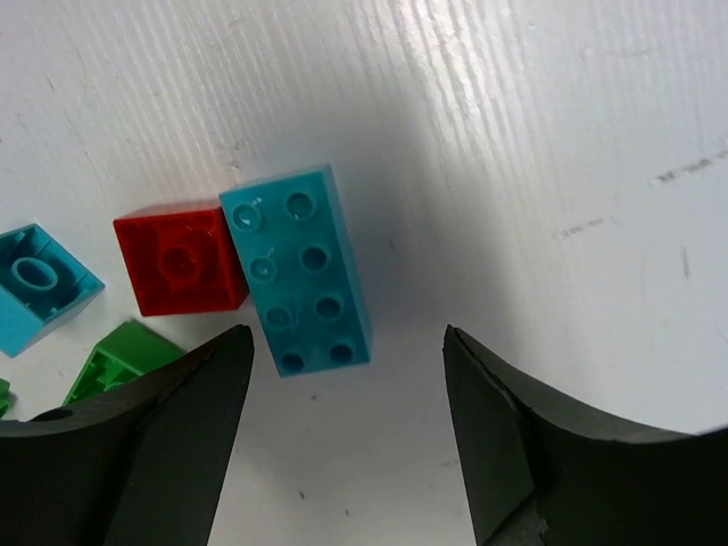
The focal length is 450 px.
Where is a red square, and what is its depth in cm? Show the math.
Position in the image: (180, 258)
Opposite edges: (165, 209), (198, 313)
Size in the image = √((198 - 165)² + (313 - 209)²) = 109 px
Actual size ≈ 3.3 cm
Depth = focal length × actual size / size in the image = 450 × 3.3 / 109 = 13.6 cm
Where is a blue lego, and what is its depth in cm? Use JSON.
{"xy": [298, 271], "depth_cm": 13.4}
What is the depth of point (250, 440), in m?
0.186
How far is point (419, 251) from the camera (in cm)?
15.1
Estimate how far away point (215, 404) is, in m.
0.110
